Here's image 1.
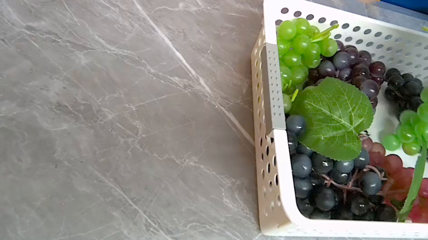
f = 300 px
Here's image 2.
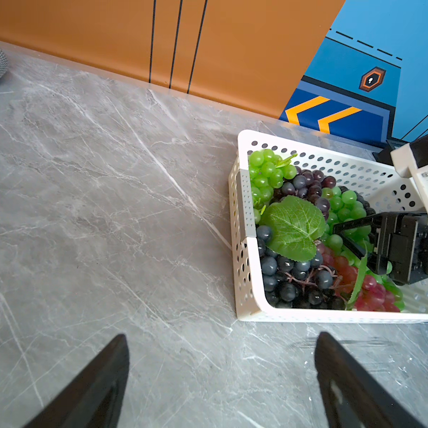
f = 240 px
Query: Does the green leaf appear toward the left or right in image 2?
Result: right
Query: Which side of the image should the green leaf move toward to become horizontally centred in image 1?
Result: left
